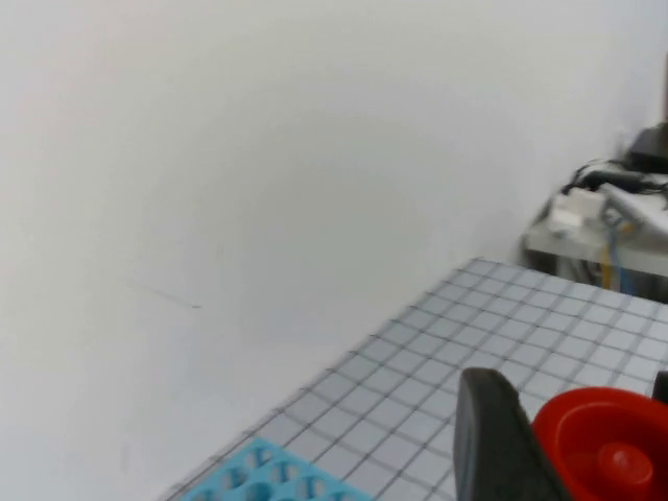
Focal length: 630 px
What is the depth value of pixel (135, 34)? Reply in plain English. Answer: 43.6 cm from the camera.
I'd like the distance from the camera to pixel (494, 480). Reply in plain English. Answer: 7.6 cm.
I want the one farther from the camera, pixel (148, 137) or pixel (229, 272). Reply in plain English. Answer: Looks like pixel (229, 272).
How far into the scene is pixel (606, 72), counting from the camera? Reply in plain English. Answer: Maybe 113.2 cm.
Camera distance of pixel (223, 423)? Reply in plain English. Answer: I'd estimate 59.1 cm.
